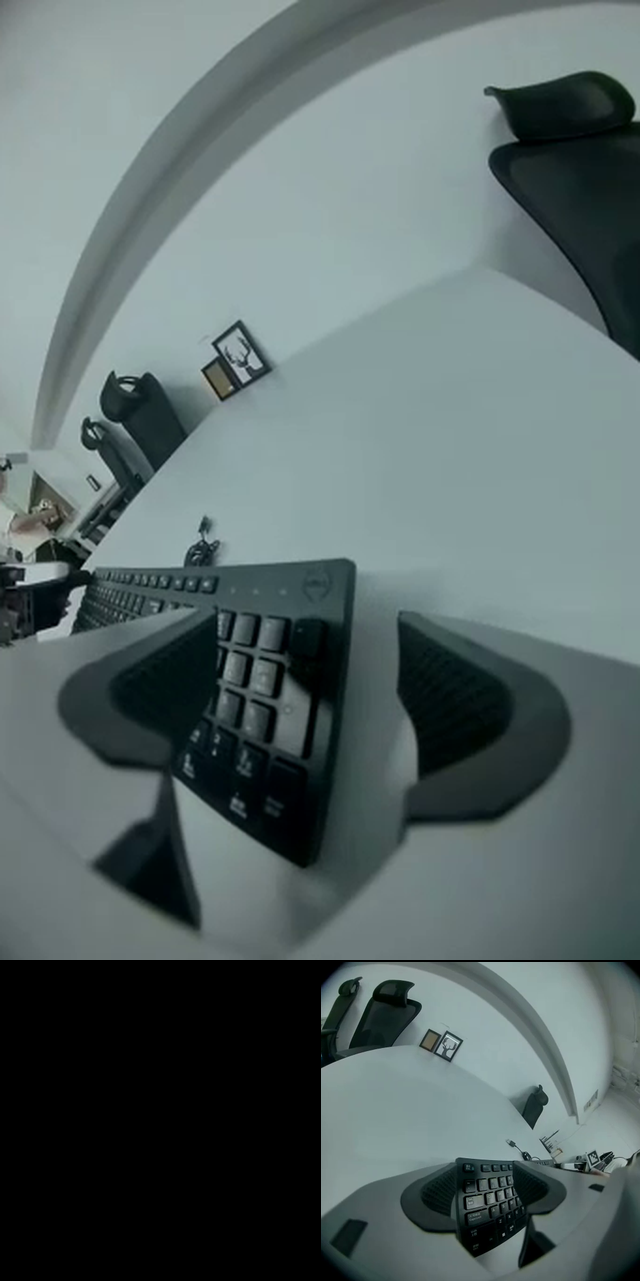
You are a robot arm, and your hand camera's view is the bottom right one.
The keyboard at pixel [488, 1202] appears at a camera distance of 10 cm.
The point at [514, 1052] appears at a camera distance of 68 cm.
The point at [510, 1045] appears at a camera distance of 64 cm.
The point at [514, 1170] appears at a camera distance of 9 cm.
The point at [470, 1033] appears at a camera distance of 55 cm.
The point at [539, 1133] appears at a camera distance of 160 cm.
